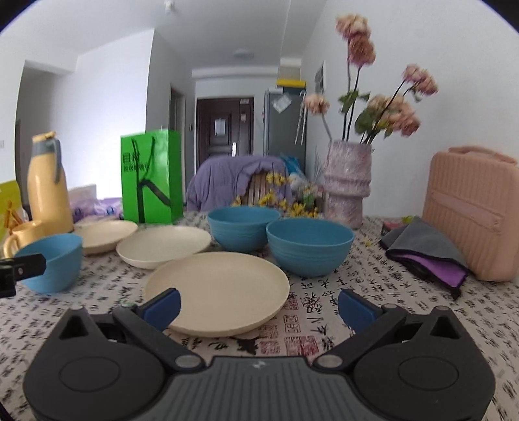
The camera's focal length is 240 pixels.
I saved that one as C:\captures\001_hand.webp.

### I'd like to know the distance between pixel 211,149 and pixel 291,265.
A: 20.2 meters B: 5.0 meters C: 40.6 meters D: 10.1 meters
B

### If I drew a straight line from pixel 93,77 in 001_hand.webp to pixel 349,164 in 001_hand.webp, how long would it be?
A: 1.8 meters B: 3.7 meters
B

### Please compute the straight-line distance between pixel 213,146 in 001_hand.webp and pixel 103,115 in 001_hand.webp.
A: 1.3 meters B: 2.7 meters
B

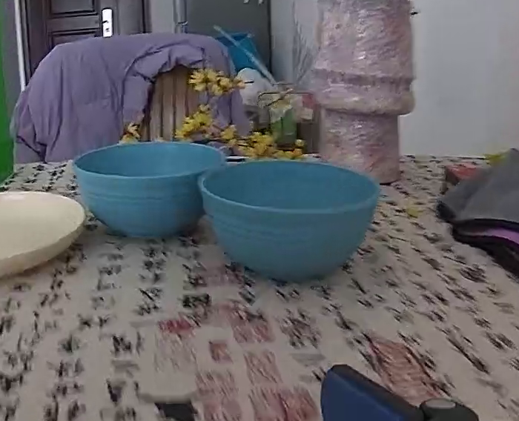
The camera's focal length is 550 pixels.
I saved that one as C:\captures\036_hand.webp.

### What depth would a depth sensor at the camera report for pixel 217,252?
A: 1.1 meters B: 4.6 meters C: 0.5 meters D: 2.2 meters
C

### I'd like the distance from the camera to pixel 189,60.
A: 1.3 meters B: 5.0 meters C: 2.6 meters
A

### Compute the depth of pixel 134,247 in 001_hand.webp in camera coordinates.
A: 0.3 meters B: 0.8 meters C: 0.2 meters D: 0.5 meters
D

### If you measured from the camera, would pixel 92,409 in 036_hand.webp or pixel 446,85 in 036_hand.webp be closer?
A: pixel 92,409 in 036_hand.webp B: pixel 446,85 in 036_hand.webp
A

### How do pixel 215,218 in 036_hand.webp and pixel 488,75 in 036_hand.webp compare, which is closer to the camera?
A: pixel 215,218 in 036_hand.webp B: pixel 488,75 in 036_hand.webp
A

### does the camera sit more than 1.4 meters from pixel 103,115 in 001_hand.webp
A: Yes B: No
A

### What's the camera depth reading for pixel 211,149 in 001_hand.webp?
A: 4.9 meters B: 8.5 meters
A

